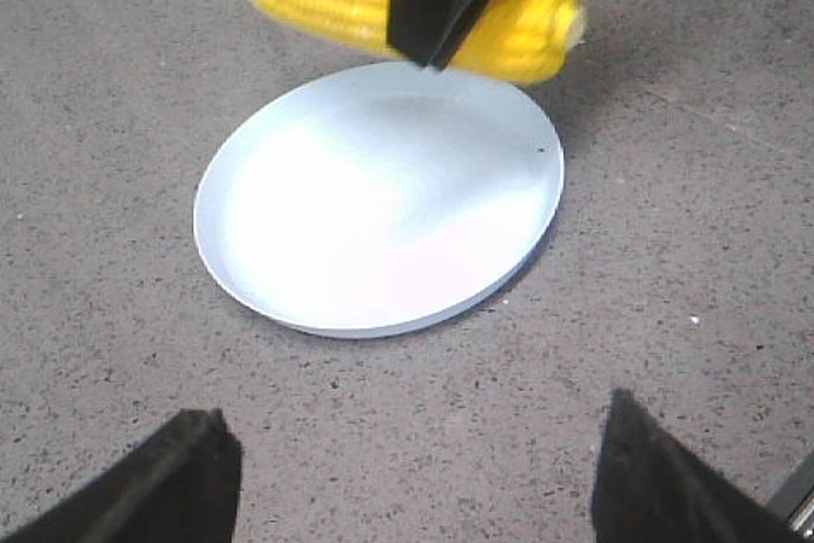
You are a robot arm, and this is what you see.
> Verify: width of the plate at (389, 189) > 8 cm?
Yes
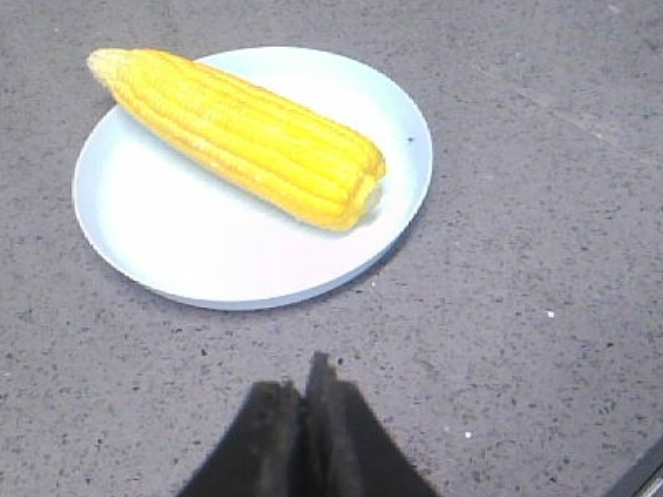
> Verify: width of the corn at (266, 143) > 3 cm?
Yes
